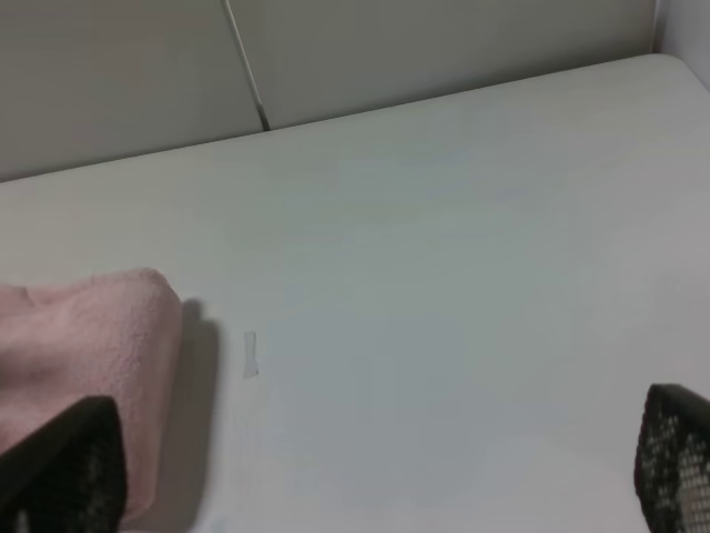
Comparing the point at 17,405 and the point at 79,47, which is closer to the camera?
the point at 17,405

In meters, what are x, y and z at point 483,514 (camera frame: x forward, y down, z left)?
(0.372, 0.134, -0.069)

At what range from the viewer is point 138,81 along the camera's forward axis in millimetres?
665

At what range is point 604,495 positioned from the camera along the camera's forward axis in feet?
1.20

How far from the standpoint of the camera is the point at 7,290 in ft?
1.65

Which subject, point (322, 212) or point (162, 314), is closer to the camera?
point (162, 314)

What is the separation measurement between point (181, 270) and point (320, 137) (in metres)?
0.20

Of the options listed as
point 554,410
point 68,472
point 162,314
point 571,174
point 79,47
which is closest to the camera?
point 68,472

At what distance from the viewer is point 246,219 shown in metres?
0.60

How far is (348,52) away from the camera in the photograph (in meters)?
0.66

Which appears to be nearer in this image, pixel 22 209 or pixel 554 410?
pixel 554 410

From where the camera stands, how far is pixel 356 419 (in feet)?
1.41

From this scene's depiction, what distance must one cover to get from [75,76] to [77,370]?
1.159ft

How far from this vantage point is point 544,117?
2.026 feet

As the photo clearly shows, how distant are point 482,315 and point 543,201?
127 millimetres

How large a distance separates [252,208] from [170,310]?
157mm

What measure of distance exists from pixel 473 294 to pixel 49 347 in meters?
0.29

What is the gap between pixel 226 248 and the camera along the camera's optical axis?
1.889 ft

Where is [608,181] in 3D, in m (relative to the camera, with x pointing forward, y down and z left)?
(0.541, -0.070, -0.200)

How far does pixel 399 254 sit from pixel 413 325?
7.5 cm

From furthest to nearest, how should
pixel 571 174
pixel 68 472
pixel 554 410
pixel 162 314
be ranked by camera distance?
pixel 571 174 > pixel 162 314 > pixel 554 410 > pixel 68 472

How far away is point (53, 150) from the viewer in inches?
28.21

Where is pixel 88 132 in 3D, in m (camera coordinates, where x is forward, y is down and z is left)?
(0.703, -0.141, 0.277)
